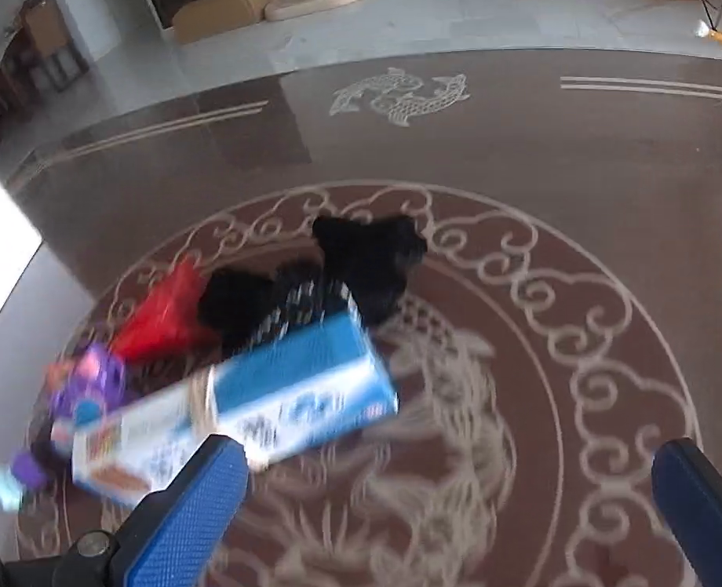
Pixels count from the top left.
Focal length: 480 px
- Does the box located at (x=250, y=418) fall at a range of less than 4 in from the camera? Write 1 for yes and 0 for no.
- 0
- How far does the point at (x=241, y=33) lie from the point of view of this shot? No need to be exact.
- Approximately 101 in
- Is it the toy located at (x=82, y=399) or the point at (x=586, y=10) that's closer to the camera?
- The toy located at (x=82, y=399)
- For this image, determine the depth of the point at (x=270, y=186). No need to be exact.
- Approximately 13 in
